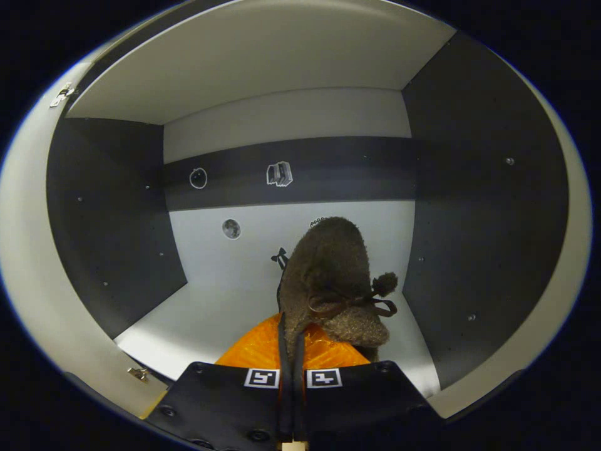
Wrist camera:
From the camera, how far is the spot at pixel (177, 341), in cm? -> 21.6 centimeters.
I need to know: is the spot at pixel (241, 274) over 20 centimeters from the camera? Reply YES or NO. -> YES.
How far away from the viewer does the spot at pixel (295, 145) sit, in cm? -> 30.5 centimeters.
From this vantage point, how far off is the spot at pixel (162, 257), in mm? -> 348 millimeters.
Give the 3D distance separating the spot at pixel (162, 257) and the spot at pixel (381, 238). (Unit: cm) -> 43.5 centimeters.
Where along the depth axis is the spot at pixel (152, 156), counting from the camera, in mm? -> 308 millimeters.
